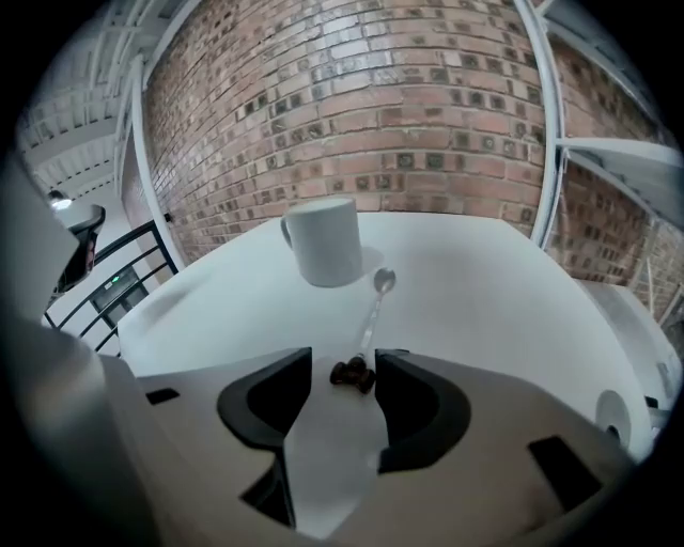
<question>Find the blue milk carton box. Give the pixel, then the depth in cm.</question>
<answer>I can't tell, because I don't see any blue milk carton box.</answer>
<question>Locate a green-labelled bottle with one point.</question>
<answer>I don't see the green-labelled bottle anywhere in the frame.</answer>
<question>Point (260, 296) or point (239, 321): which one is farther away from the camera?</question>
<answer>point (260, 296)</answer>
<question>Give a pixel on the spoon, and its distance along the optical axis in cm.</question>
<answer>(385, 280), 19.5 cm</answer>
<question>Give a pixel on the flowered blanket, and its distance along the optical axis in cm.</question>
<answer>I can't see the flowered blanket here.</answer>
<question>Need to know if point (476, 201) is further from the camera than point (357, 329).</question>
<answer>yes</answer>
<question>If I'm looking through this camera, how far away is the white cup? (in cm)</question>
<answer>16.0 cm</answer>
